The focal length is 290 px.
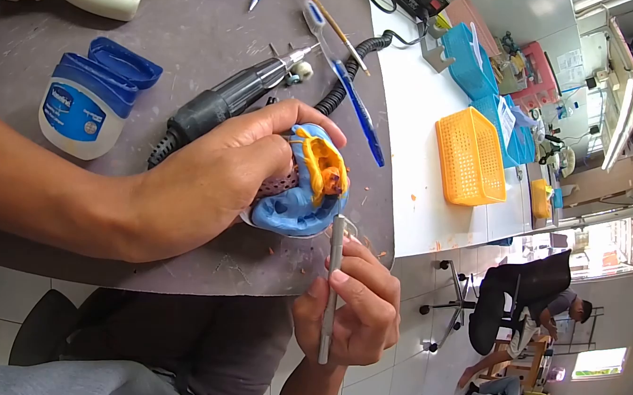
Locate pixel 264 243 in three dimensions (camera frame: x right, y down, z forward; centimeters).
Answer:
(-3.8, 3.5, 21.2)

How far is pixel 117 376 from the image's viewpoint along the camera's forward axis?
0.191 m

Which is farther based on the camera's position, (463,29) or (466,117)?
(463,29)

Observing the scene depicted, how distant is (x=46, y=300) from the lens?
1.037 ft

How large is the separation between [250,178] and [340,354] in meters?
0.150

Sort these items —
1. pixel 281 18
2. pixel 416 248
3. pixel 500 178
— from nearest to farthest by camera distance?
pixel 281 18, pixel 416 248, pixel 500 178

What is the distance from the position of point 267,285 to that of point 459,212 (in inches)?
13.31

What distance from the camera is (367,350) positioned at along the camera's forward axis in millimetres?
175

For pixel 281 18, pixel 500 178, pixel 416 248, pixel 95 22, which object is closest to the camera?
pixel 95 22

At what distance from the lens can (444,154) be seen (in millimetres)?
386

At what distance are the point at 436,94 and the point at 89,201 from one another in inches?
19.05

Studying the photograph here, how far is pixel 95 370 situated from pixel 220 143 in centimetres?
24.9

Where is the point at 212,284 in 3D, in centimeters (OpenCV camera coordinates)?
(-7.0, 6.1, 18.3)

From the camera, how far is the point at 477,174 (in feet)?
1.135

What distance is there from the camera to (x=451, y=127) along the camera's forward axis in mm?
380

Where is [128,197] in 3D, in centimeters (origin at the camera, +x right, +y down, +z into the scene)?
(-8.1, 0.1, 10.6)

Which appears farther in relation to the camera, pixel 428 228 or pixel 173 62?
pixel 428 228

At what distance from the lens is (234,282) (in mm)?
194

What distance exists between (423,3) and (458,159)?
0.292 m

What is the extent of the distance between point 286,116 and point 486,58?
0.622 metres

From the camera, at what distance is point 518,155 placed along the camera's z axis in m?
0.530

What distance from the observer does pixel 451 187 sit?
376mm

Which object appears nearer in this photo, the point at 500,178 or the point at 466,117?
the point at 466,117
